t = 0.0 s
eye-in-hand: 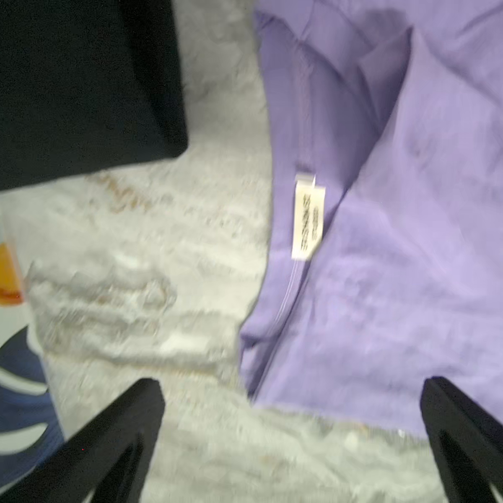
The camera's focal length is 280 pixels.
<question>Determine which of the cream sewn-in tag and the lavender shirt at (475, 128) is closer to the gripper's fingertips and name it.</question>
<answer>The cream sewn-in tag</answer>
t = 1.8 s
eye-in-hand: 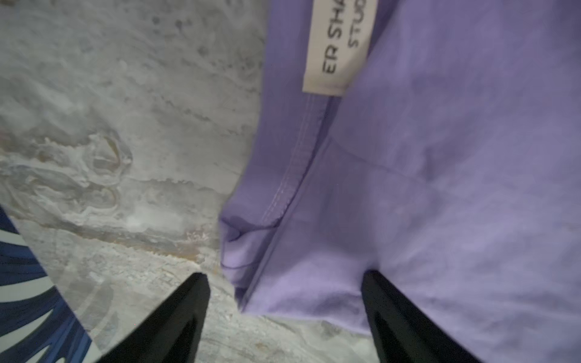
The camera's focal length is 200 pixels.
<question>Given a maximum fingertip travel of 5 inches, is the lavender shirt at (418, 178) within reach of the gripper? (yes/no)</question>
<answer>Yes</answer>
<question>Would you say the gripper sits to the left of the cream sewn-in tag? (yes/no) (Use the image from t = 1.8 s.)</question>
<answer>Yes</answer>
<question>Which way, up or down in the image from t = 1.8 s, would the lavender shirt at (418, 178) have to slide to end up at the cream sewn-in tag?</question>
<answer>Up</answer>
